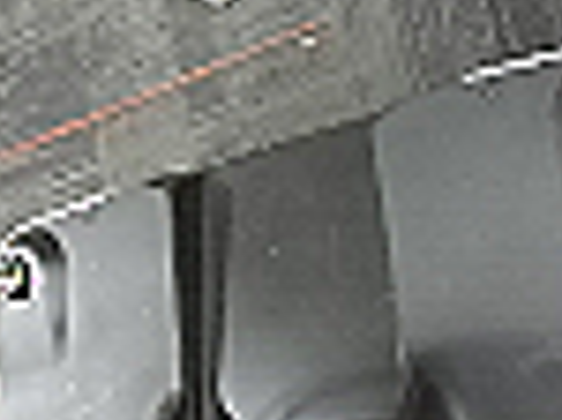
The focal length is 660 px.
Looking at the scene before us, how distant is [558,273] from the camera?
38.8cm

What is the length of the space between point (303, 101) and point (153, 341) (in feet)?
1.258

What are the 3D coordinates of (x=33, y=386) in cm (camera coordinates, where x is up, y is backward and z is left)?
(-16.2, -62.0, 22.5)

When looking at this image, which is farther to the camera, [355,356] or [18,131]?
[18,131]

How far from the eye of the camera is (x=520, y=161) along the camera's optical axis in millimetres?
411

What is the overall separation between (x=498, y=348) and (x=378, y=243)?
0.427 feet

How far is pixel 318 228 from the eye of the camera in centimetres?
52.9

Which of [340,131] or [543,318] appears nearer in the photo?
[543,318]

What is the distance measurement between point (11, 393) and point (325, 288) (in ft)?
1.074

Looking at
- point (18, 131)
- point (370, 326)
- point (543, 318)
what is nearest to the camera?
point (543, 318)

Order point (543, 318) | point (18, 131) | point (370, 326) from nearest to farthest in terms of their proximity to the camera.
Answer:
point (543, 318) < point (370, 326) < point (18, 131)

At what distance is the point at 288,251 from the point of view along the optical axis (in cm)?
54.0

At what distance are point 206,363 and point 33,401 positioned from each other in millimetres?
184

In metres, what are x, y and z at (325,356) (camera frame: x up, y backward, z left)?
(-0.113, -0.503, -0.036)

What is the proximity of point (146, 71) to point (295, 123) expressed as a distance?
256 millimetres

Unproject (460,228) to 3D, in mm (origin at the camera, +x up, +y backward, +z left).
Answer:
(-12, -426, -120)

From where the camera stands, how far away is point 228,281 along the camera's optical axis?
567 mm

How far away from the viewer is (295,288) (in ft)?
1.737

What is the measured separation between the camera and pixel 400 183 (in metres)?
0.456

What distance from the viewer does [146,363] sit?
21.92 inches

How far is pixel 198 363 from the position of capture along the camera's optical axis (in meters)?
0.547

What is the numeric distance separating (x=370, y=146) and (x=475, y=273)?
14.9 cm

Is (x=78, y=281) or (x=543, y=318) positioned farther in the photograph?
(x=78, y=281)
